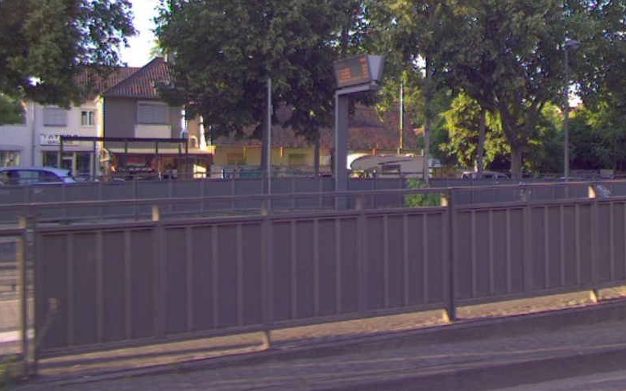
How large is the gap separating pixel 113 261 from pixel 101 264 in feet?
0.30

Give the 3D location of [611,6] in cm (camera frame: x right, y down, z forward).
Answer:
(1538, -932, 3900)

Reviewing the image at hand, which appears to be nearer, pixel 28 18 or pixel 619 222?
pixel 619 222

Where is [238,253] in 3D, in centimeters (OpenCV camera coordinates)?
(-47, 35, 526)

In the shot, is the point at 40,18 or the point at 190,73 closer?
the point at 40,18

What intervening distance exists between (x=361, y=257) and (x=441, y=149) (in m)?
58.3

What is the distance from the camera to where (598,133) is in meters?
64.3

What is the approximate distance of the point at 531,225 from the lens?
621 cm

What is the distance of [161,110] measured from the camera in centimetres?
5605

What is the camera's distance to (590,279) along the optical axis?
21.4 ft

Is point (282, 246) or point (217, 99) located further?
point (217, 99)

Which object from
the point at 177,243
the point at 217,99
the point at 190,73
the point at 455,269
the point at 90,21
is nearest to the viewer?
the point at 177,243

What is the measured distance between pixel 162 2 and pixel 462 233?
3340cm

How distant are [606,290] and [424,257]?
1.75 m

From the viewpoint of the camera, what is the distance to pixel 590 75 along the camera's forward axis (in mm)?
44848

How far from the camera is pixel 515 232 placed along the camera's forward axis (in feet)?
20.1

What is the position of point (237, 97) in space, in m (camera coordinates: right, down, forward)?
(-2.89, -3.71, 31.34)

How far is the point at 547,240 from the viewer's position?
6241 mm

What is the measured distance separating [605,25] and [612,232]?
4010 cm

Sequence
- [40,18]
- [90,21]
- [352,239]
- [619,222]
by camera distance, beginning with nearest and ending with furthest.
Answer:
1. [352,239]
2. [619,222]
3. [40,18]
4. [90,21]

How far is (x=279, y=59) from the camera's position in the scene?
28623 mm

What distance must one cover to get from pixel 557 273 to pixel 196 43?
998 inches

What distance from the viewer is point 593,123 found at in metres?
62.5
